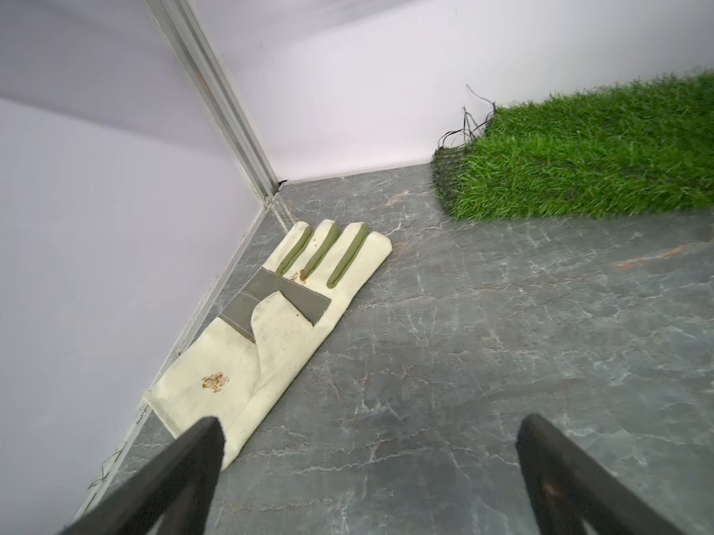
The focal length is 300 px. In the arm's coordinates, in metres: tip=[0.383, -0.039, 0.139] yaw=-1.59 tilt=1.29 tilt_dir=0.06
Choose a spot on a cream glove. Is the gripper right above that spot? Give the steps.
Cream glove: at (284, 314)
Where the gripper would land: (417, 514)
Error right in the image ≈ -0.112 m
Error up in the image ≈ 0.152 m
Image right, in the arm's axes = (cos(yaw), sin(yaw)) = (cos(-1.59), sin(-1.59)) = (-0.019, -1.000)
Image up, in the arm's axes = (-sin(yaw), cos(yaw)) = (1.000, -0.019)
Move = error right · image right + error up · image up = -0.112 · (-0.019, -1.000) + 0.152 · (1.000, -0.019) = (0.154, 0.109) m
New position = tip + move = (0.383, -0.039) + (0.154, 0.109) = (0.537, 0.070) m
Length of the move = √(0.154² + 0.109²) = 0.189 m
Lined up (within 0.02 m)? 0.189 ≥ 0.02, so no
